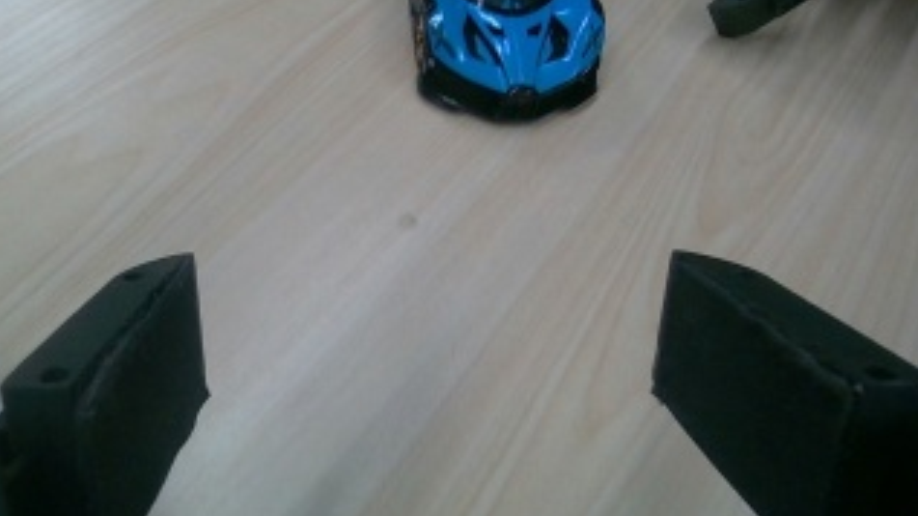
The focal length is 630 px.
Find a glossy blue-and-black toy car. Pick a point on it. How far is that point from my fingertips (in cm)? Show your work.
Where the fingertips would meet: pixel (422, 291), depth ≈ 11.4 cm
Glossy blue-and-black toy car: pixel (505, 10), depth ≈ 22.5 cm
Ahead = object depth − fingertip depth = 22.5 − 11.4 = 11.1 cm
Right of the fingertips ≈ 3.9 cm
Down from the fingertips ≈ -9.3 cm
Total distance = √(ahead² + right² + down²) = √(11.1² + 3.9² + (-9.3)²) = 15.0 cm
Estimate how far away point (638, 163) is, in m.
0.223
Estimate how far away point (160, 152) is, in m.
0.214
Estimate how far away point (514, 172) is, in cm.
21.8
